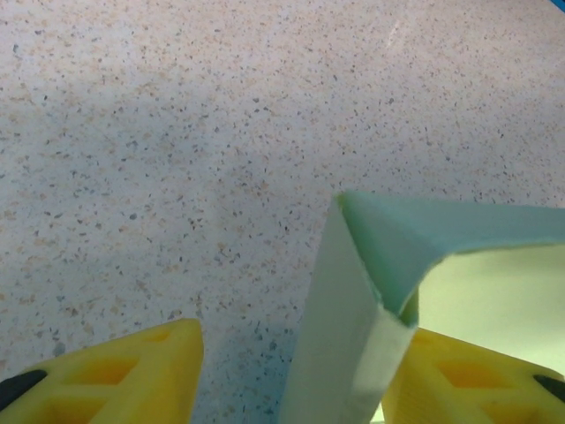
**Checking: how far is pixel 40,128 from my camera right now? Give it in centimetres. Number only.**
17.4

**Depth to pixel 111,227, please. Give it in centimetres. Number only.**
16.1

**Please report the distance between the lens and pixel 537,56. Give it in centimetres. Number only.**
37.4

